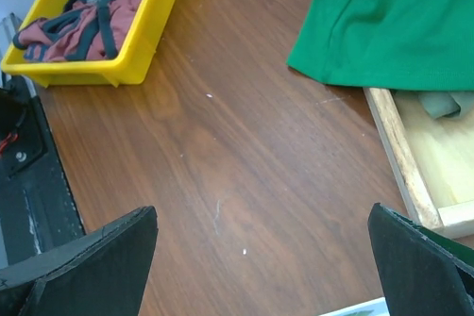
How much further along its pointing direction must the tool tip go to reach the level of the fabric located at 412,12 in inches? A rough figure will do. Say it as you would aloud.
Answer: Ten inches
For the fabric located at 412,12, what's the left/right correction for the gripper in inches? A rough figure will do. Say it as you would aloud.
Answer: Five inches to the right
